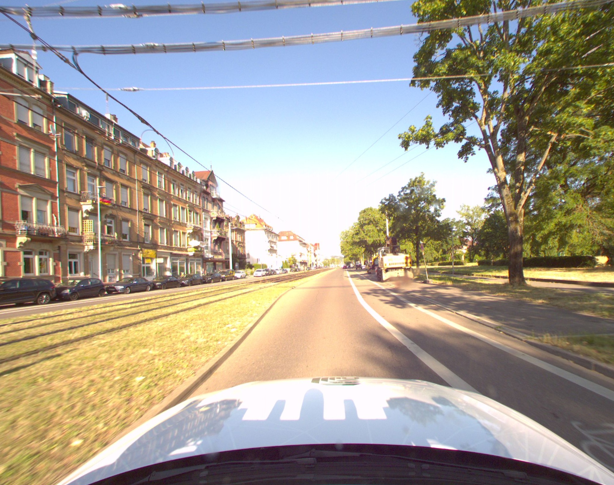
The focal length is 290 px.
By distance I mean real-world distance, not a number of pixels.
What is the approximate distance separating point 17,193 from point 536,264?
4248 cm

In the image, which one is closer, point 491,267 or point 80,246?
point 80,246

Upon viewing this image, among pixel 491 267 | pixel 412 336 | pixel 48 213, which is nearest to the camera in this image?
pixel 412 336

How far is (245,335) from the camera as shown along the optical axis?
21.5ft

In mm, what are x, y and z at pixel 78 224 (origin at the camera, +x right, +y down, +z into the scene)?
(-20008, -1430, 27853)

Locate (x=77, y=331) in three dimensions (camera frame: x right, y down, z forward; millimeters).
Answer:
(-5740, 2235, 7738)

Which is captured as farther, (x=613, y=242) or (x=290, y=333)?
(x=613, y=242)

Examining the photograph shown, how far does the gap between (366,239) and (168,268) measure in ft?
112

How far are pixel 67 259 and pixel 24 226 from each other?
4365 mm

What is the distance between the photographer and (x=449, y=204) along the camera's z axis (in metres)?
31.2

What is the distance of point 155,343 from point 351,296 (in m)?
10.8

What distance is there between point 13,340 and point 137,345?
376 centimetres

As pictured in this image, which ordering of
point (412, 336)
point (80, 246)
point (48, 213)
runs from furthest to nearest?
point (80, 246), point (48, 213), point (412, 336)

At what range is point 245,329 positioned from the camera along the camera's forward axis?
6849mm

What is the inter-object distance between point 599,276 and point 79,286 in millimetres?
32127

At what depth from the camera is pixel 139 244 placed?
35.0 meters

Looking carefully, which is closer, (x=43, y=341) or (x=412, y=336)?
(x=412, y=336)

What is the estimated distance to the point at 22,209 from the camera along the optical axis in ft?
77.5

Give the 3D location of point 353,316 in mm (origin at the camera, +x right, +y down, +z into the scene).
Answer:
(1478, 2311, 8971)

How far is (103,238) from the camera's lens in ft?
99.6

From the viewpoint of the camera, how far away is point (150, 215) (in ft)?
123

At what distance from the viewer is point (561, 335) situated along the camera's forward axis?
16.5ft

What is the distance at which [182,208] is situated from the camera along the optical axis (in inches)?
1773
